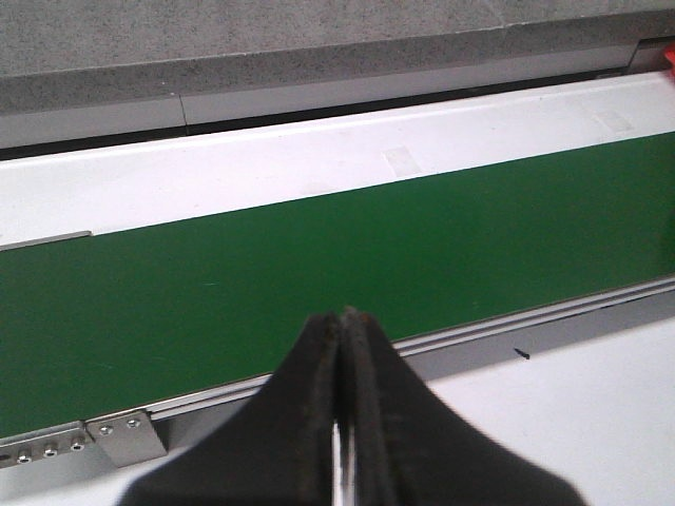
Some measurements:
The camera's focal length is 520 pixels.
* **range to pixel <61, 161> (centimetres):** 55.9
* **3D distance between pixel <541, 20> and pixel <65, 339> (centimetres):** 57.9
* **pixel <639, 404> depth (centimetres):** 38.9
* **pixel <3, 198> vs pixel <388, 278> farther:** pixel <3, 198>
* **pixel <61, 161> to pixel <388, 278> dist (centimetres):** 39.4
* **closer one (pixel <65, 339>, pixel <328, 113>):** pixel <65, 339>
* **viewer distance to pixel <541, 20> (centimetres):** 60.0
